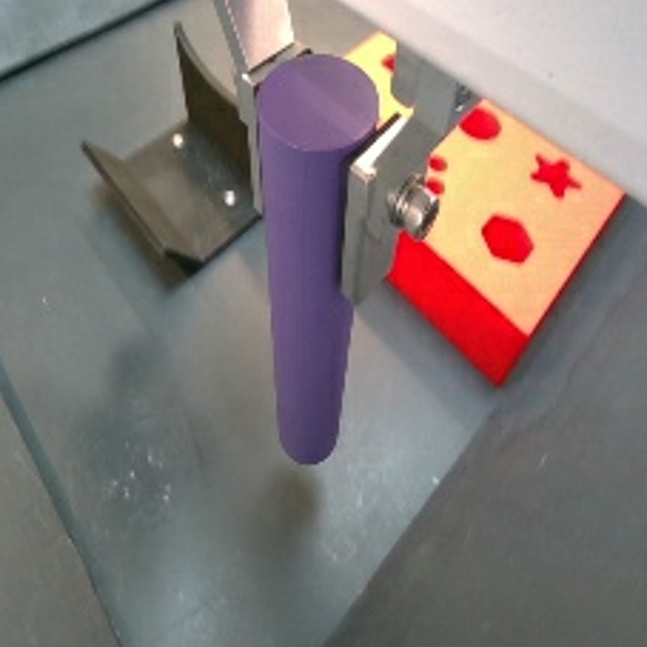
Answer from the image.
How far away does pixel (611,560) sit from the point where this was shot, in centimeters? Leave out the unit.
18.4
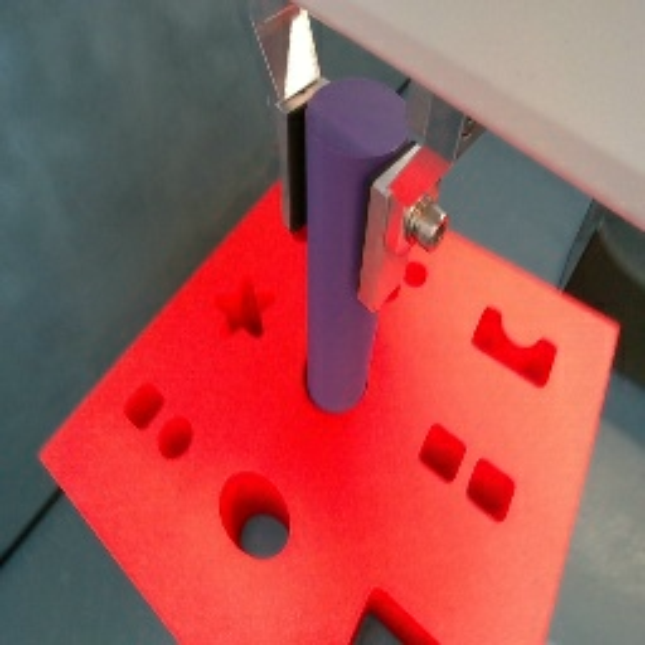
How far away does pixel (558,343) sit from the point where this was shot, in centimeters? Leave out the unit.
22.0
